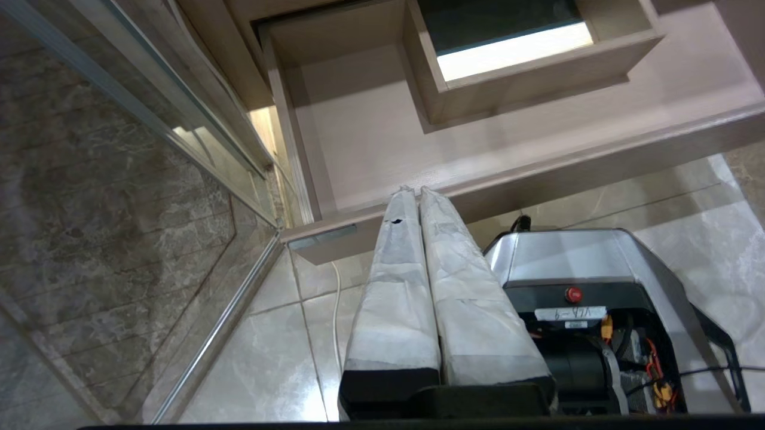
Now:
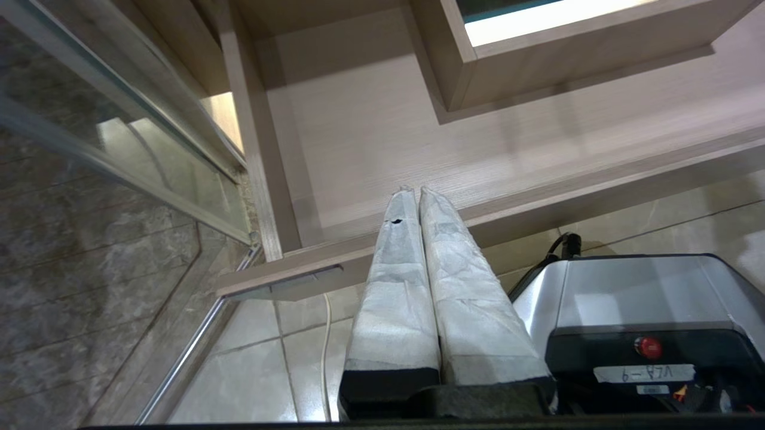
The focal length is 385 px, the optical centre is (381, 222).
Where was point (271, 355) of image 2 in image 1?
[293, 315]
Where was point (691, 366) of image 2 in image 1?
[604, 308]
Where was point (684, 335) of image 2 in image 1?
[600, 286]
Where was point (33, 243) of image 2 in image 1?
[101, 227]
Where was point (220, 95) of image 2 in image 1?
[257, 111]
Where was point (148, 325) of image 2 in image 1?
[195, 292]
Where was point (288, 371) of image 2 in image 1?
[307, 328]
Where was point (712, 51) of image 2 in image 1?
[627, 79]
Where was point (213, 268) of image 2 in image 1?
[246, 246]
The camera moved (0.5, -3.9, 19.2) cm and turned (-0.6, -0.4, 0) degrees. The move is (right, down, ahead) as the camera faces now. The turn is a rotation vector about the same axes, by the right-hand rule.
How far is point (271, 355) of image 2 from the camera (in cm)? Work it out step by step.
Match in image 1: (293, 315)
Lens distortion: small
Without the rotation = (293, 315) rotated by (0.6, 0.4, 0) degrees = (296, 311)
Disparity in y = 311 - 355 = -44 px
Pixels from centre = 311 - 222 = 89 px
Depth = (focal length × move down - pixels from centre × move ahead) / disparity = (385 × (-3.9) - 89 × 19.2) / (-44) = (-1501.5 - 1708.8) / (-44) = -3210.3 / (-44) = 73.0 cm
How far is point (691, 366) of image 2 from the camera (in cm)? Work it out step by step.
Match in image 1: (604, 308)
Lens distortion: small
Without the rotation = (604, 308) rotated by (0.6, 0.4, 0) degrees = (607, 304)
Disparity in x = 607 - 691 = -84 px
Pixels from centre = 607 - 381 = 226 px
Depth = (focal length × move right - pixels from centre × move ahead) / disparity = (385 × 0.5 - 226 × 19.2) / (-84) = (192.5 - 4339.2) / (-84) = -4146.7 / (-84) = 49.4 cm
